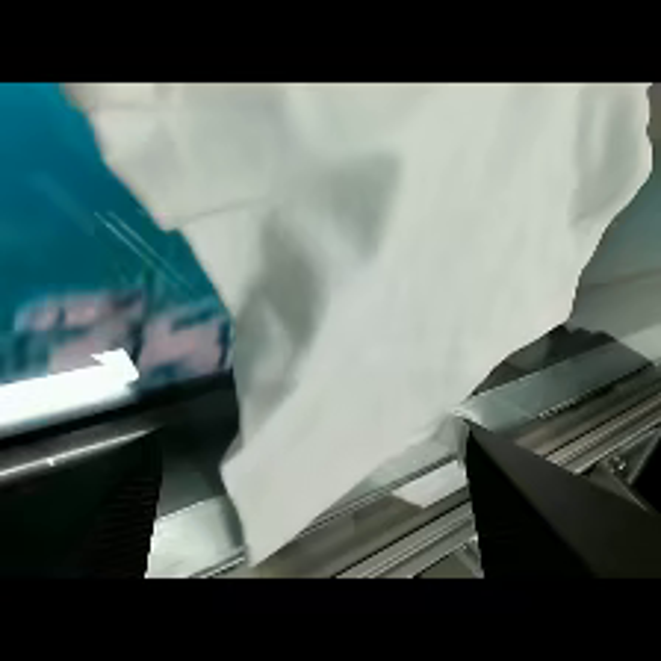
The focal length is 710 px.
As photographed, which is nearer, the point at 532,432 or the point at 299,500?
the point at 299,500

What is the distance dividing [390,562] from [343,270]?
0.631 feet

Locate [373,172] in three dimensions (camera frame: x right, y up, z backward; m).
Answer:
(0.017, 0.045, -0.187)

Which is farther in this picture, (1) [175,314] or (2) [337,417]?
(2) [337,417]

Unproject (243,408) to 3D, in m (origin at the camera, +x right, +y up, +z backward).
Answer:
(-0.019, -0.020, -0.210)

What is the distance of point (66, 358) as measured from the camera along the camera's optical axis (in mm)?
159

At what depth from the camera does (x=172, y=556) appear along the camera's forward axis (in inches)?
9.06

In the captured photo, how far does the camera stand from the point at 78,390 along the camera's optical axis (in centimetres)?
16.7

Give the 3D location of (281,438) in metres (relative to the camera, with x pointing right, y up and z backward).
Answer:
(-0.008, -0.031, -0.228)

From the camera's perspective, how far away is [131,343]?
6.64 inches

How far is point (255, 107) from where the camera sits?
5.94 inches

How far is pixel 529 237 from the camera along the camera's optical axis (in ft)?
0.862

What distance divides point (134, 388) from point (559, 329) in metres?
0.236

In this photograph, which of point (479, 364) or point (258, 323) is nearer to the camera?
point (258, 323)

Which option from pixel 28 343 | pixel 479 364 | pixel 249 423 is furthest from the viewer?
pixel 479 364

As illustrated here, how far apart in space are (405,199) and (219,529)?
0.124 m

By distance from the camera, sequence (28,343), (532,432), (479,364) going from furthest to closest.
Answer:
(532,432), (479,364), (28,343)

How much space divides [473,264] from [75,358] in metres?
0.144

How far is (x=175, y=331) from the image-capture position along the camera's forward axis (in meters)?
0.175

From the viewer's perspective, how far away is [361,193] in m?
0.189

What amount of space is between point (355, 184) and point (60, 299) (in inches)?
3.17

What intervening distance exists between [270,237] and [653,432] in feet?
1.611

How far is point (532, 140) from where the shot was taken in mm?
227
